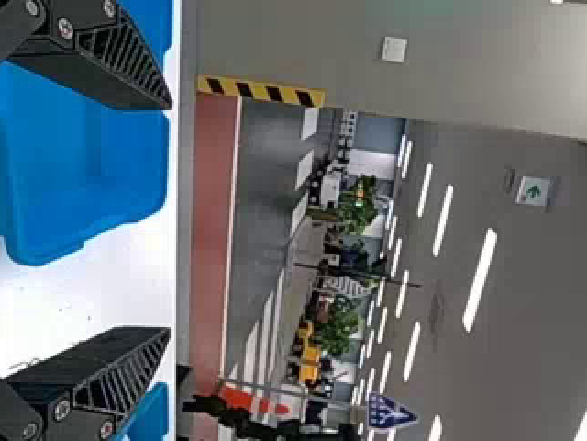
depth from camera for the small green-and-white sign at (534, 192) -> Approximately 313.8 cm.
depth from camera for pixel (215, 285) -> Approximately 375.0 cm.
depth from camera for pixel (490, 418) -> Approximately 375.6 cm.
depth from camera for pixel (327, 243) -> Approximately 1072.1 cm.
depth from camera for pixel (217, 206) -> Approximately 349.6 cm.
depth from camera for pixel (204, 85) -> Approximately 250.0 cm.
